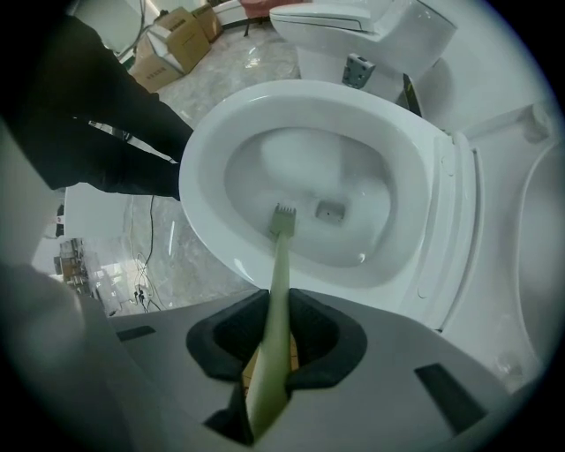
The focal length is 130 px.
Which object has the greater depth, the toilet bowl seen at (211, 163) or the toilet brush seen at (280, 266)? the toilet bowl
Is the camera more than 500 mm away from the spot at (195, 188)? no
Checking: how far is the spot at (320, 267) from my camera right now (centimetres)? 19.7 cm
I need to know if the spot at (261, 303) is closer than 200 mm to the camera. yes
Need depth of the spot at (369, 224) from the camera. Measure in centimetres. 28.6 cm
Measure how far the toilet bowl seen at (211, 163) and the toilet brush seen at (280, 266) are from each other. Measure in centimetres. 20.8 cm
